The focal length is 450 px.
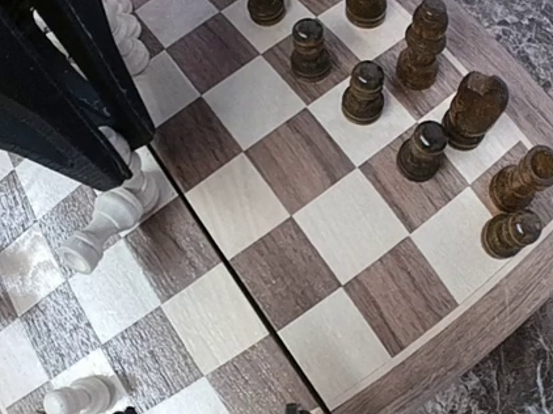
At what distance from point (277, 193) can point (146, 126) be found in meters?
0.054

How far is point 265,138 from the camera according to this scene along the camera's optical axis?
6.62 inches

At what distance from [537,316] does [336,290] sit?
93 millimetres

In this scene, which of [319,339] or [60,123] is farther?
[319,339]

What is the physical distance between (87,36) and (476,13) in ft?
0.605

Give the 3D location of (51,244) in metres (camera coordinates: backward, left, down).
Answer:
(-0.169, 0.092, 0.016)

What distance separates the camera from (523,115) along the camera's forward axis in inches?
6.27

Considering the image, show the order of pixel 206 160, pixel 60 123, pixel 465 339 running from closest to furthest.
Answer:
1. pixel 60 123
2. pixel 465 339
3. pixel 206 160

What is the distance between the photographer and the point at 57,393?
12.8cm

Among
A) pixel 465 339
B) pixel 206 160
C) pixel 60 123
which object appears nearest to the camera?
pixel 60 123

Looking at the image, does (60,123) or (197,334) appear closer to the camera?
(60,123)

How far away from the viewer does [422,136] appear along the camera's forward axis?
0.442 ft

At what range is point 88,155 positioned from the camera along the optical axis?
114 mm

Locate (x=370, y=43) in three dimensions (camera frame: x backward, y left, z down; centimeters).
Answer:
(-17.3, -3.9, -6.6)

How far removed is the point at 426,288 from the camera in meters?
0.149

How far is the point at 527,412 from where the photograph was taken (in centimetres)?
15.7

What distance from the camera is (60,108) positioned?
10.3cm

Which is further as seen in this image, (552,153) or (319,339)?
(319,339)

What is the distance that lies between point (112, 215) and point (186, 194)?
0.030 metres

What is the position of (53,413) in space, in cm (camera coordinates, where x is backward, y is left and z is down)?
(-12.6, 7.3, 7.0)

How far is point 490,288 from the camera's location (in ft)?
0.481

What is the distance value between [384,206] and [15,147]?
0.125 meters

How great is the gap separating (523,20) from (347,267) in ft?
0.523
